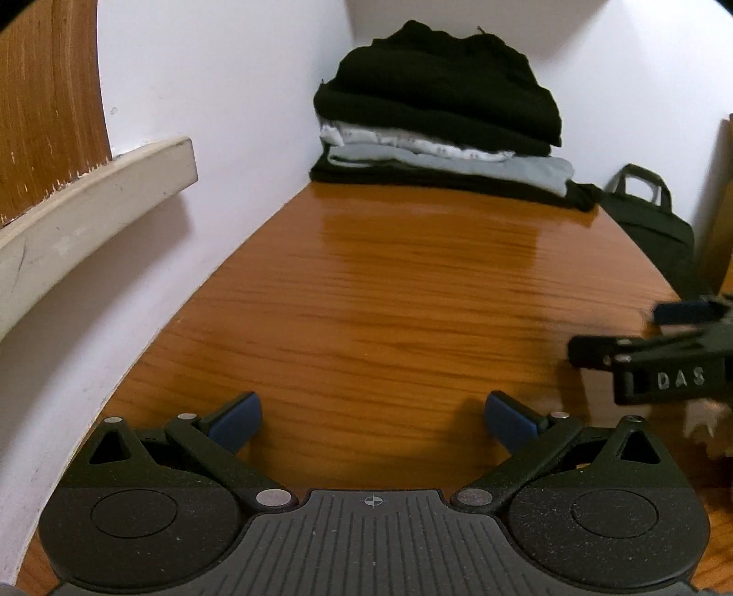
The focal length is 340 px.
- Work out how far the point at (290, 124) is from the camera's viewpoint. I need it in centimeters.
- About 34.4 cm.
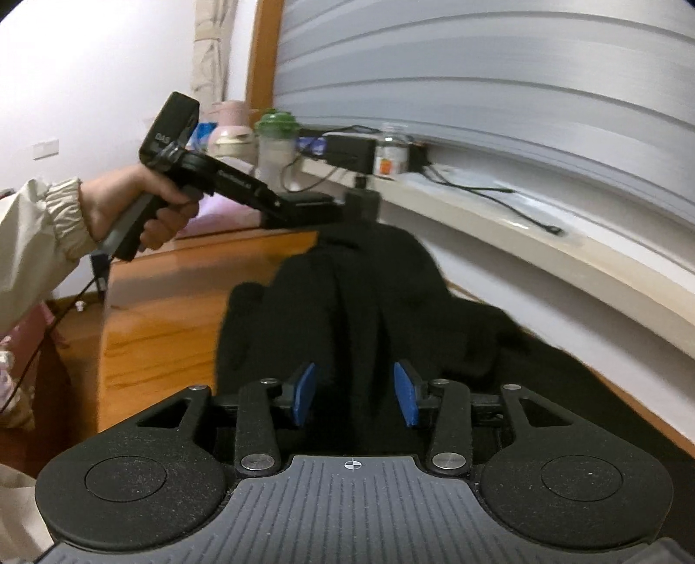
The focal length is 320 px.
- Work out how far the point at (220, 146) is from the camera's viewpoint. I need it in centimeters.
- About 66.8 cm.
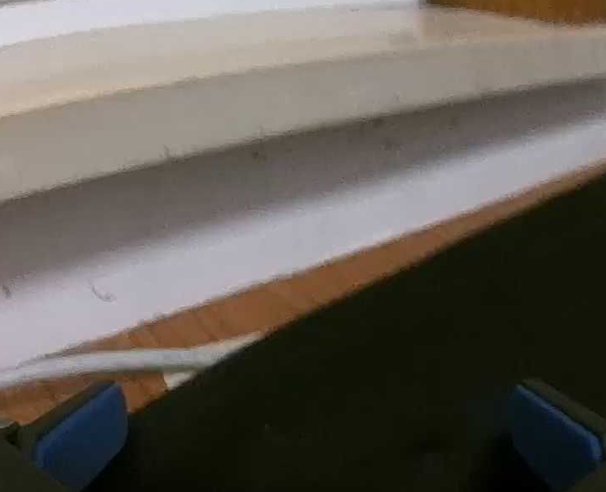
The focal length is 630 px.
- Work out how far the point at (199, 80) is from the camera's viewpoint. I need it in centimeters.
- About 19.4 cm.
